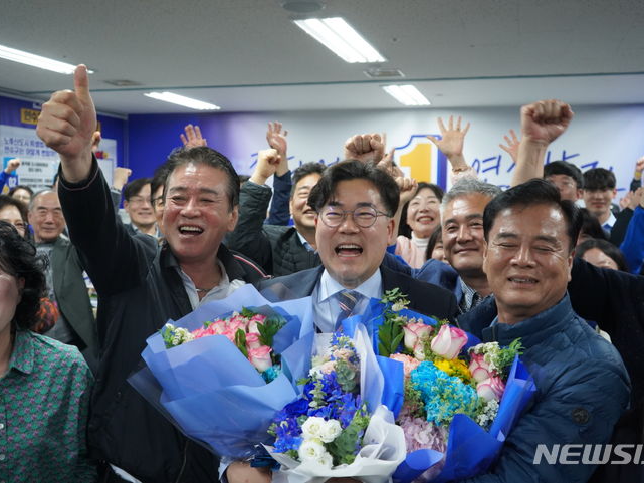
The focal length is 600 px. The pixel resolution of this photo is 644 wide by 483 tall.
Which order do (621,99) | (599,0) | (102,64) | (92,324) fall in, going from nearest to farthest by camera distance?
1. (92,324)
2. (599,0)
3. (102,64)
4. (621,99)

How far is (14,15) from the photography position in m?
4.59

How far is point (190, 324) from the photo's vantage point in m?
1.44

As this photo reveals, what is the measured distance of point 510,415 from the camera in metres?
1.17

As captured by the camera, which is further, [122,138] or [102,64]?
[122,138]

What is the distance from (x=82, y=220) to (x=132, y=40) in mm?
4198

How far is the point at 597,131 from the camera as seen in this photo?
8.23m

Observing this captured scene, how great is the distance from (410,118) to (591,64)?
3345 millimetres

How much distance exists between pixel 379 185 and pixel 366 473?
986mm

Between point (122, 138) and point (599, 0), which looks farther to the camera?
point (122, 138)

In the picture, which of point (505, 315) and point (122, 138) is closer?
point (505, 315)

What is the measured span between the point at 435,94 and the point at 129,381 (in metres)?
6.99

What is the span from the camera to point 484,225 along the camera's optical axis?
161cm

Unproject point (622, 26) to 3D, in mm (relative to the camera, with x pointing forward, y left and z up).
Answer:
(4607, -2296, 1643)

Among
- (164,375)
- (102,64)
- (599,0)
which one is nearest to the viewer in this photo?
(164,375)

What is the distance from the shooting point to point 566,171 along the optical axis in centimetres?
409

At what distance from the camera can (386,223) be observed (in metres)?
1.88

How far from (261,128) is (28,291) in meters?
7.98

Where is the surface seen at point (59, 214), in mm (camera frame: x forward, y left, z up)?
(3662, 1591, 165)

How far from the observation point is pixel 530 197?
1.49 meters

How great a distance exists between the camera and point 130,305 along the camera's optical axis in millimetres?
1648

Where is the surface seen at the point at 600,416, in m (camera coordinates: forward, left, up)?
(1.22, -0.56, -0.35)

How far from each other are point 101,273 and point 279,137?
2.17 meters
